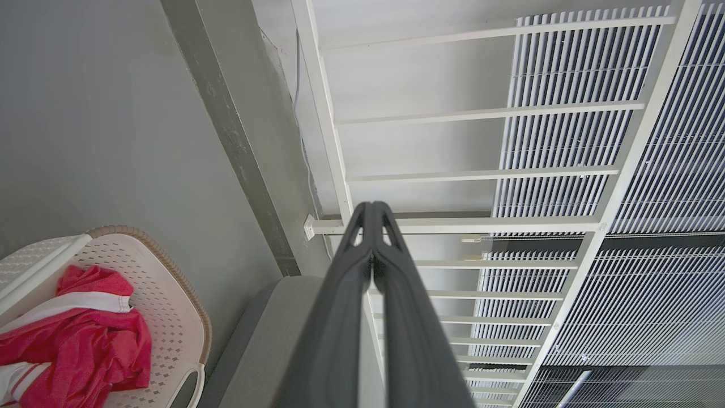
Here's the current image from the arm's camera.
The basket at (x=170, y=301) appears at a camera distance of 41.8 cm.
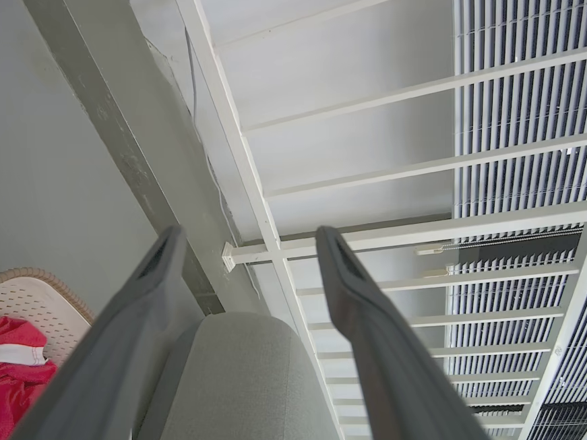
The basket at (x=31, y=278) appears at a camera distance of 31.4 cm.
